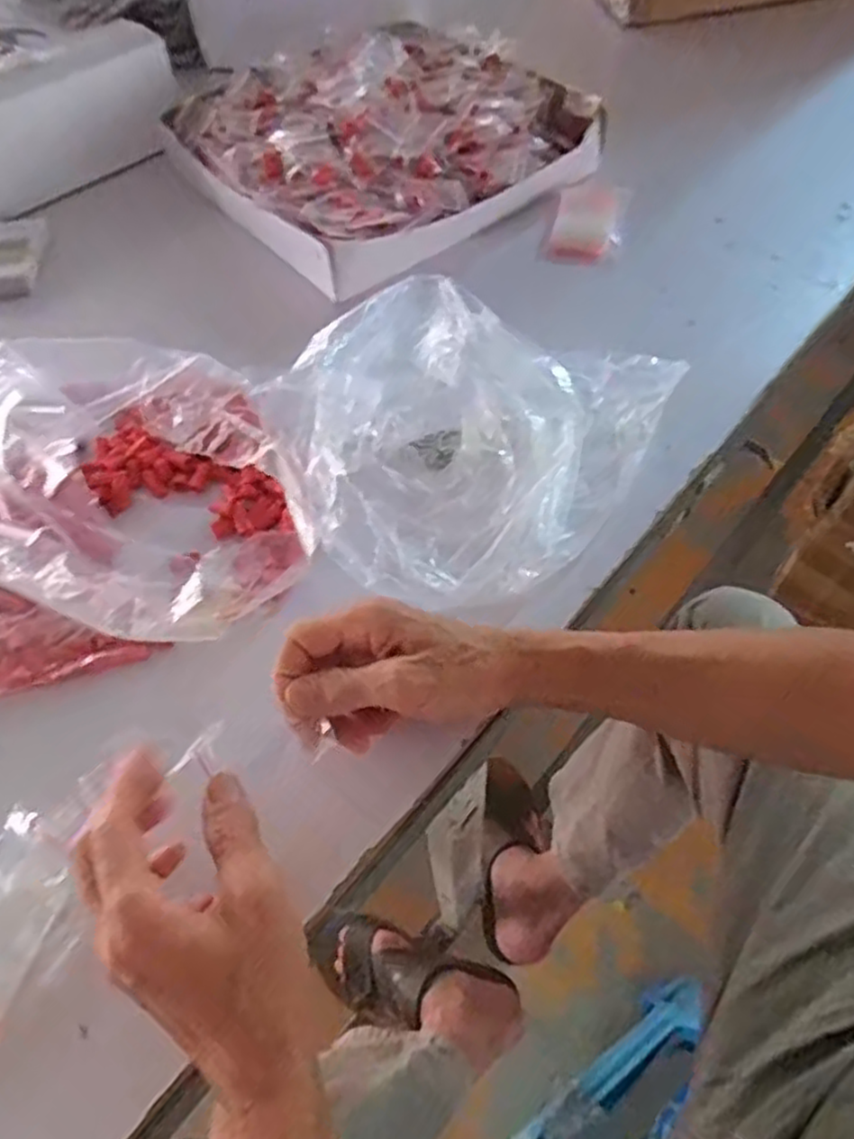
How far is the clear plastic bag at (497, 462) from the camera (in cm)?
49.9
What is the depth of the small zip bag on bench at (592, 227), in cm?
70.5
